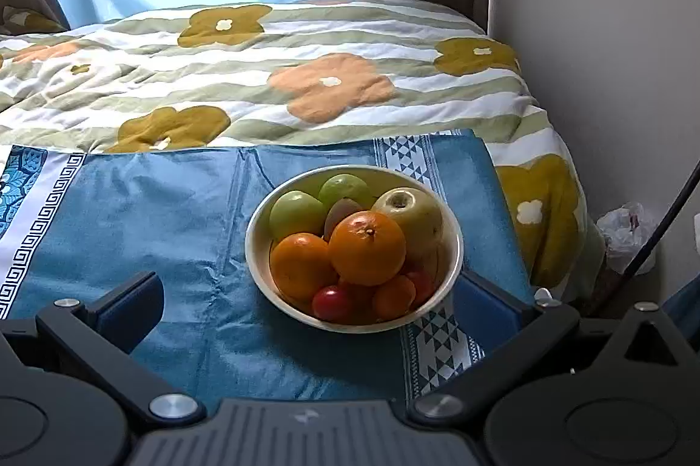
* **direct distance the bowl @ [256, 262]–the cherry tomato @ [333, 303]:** 3 inches
